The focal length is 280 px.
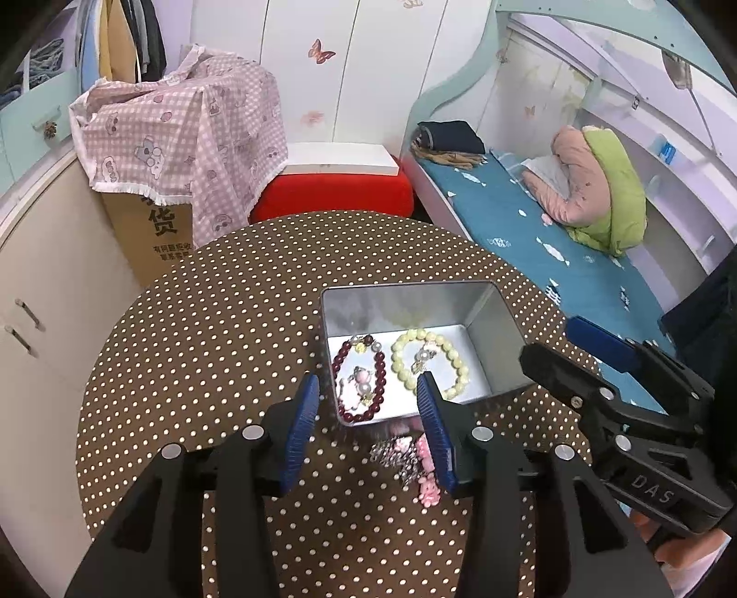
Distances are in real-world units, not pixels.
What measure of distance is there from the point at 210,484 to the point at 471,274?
12.97 inches

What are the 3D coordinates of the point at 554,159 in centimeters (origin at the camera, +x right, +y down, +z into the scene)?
(95.9, -77.9, 111.1)

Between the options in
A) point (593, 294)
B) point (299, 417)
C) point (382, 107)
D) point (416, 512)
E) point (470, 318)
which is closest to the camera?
point (299, 417)

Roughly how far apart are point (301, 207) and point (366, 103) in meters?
0.655

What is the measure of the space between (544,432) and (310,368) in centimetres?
22.6

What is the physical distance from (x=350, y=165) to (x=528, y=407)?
1196 mm

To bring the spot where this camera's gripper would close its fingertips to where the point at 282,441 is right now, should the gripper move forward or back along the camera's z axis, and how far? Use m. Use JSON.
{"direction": "back", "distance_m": 0.055}

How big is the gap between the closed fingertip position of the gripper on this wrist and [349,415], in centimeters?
8.7

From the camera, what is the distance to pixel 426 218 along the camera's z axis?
1.346 metres

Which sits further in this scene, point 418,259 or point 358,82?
point 358,82

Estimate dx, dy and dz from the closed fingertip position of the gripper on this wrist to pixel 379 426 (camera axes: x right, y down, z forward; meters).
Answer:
(0.005, 0.032, 0.021)

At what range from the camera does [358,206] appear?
126.7cm

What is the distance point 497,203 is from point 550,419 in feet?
3.569

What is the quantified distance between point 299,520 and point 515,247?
39.46 inches

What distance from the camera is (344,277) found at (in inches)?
11.58

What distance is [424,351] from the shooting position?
0.245 m

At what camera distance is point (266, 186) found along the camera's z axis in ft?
3.372

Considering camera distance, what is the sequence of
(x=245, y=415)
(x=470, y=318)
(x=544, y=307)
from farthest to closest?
1. (x=544, y=307)
2. (x=470, y=318)
3. (x=245, y=415)

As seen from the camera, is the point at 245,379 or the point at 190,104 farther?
the point at 190,104

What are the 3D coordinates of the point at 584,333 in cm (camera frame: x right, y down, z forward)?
(13.8, 1.6, 14.6)

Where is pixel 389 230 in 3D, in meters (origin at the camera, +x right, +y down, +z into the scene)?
(0.024, -0.100, 0.355)

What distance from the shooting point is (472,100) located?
3.847 feet

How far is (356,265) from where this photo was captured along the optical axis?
0.306 m

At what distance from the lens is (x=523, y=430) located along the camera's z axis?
0.216m

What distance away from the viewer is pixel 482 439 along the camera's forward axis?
0.072m

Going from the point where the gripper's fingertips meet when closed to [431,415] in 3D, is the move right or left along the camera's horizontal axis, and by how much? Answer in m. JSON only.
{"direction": "right", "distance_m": 0.021}

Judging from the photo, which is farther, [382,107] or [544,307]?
[382,107]
